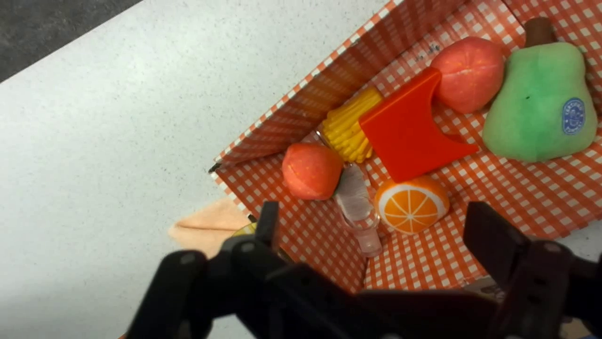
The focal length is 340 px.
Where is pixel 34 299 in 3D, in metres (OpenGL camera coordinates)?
(-0.399, -0.192, -0.514)

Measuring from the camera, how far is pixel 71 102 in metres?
0.40

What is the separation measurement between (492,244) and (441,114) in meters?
0.18

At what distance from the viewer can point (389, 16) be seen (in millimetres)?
204

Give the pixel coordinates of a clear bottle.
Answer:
[360, 212]

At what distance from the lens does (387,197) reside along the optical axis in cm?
29.0

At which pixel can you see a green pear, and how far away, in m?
(538, 103), 0.223 m

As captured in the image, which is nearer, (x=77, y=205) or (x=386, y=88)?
(x=386, y=88)

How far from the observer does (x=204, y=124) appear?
36.1cm

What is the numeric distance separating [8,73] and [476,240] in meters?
1.99

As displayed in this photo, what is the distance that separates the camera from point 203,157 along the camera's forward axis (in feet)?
1.22

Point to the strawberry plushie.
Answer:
[312,170]

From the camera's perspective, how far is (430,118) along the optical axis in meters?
0.26

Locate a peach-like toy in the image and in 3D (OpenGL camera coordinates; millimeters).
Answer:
(468, 74), at (113, 65, -236)

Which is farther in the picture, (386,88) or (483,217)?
(386,88)

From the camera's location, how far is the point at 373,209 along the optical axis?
0.32m

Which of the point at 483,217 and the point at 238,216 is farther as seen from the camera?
the point at 238,216

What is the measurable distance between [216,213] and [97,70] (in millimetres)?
202

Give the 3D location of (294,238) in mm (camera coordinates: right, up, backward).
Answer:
(-6, -55, -283)

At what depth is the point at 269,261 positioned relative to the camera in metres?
0.11

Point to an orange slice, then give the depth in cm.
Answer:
(410,207), 28.3 cm

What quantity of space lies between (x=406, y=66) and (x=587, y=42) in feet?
0.39
